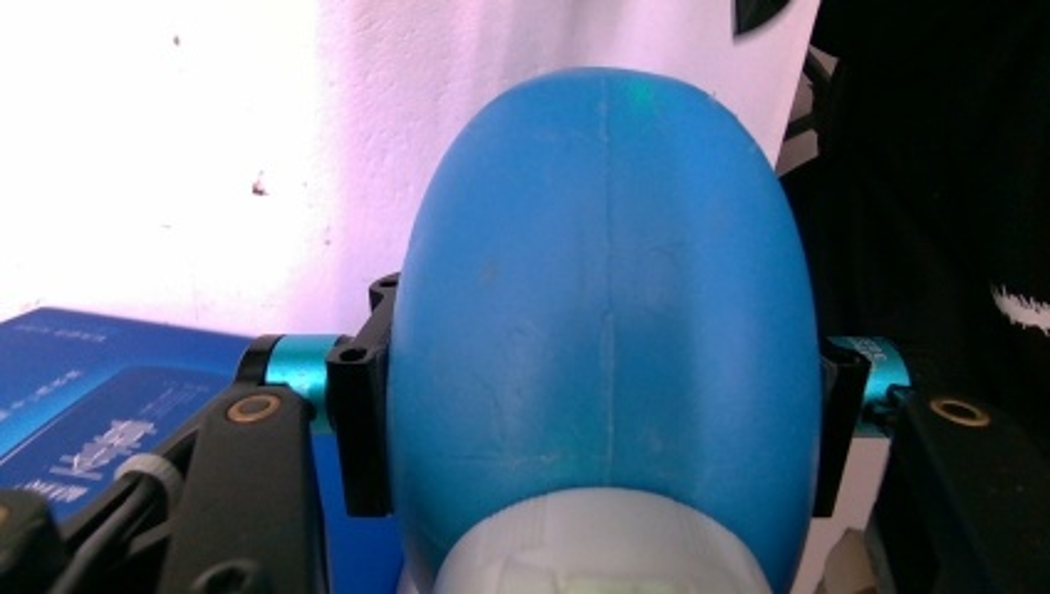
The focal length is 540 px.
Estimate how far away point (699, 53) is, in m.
0.250
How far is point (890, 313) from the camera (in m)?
0.338
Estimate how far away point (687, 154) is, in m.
0.075
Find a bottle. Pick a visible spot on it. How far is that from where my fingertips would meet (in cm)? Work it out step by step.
Where the fingertips would meet: at (571, 332), depth ≈ 11.4 cm
Bottle: at (607, 310), depth ≈ 6.7 cm
Ahead = object depth - fingertip depth = 6.7 - 11.4 = -4.7 cm
Right of the fingertips ≈ 0.1 cm
Down from the fingertips ≈ -0.6 cm
Distance = sqrt(ahead^2 + right^2 + down^2) = sqrt((-4.7)^2 + 0.1^2 + (-0.6)^2) = 4.7 cm
